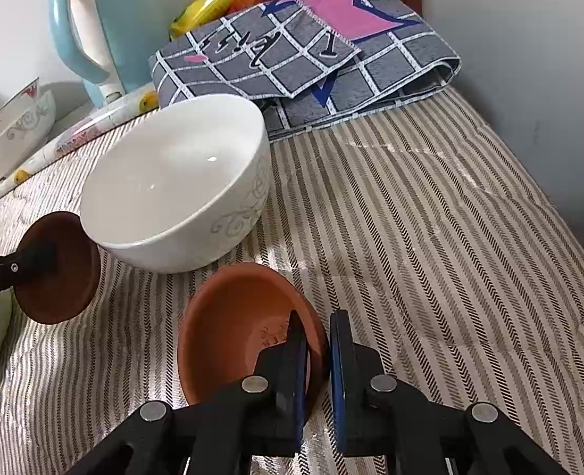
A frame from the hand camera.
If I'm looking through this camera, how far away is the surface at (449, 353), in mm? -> 134 millimetres
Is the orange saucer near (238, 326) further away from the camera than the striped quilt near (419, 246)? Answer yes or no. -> no
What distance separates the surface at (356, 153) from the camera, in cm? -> 22.5 centimetres
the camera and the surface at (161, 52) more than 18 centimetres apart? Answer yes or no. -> yes
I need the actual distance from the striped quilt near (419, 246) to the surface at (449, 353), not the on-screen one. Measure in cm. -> 6.2 centimetres
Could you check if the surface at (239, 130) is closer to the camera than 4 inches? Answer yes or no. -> no
